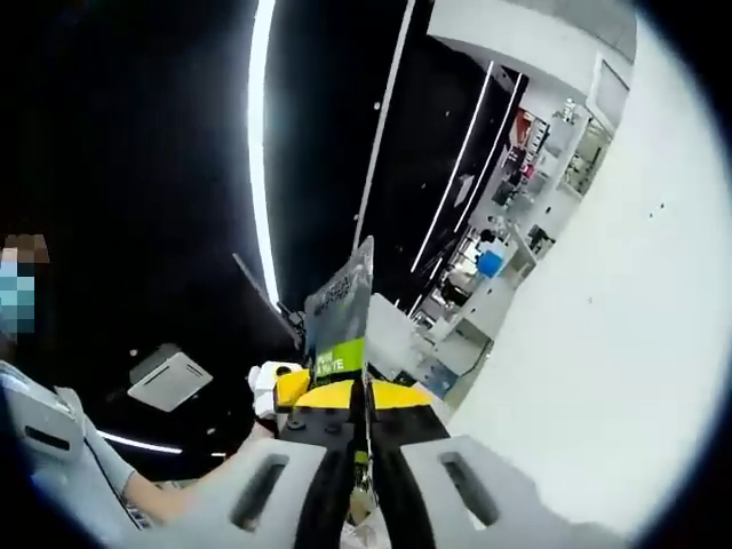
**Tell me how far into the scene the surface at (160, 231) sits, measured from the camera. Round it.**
approximately 1.4 meters

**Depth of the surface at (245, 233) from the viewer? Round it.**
approximately 2.1 meters

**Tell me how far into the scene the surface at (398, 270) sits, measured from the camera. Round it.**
approximately 5.3 meters

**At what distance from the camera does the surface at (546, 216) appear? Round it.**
approximately 1.6 meters

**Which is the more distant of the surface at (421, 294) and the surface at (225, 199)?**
the surface at (421, 294)

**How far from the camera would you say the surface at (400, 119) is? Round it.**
approximately 2.6 meters

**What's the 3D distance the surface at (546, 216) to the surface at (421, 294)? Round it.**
approximately 4.3 meters

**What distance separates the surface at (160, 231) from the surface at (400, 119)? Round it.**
approximately 2.9 meters

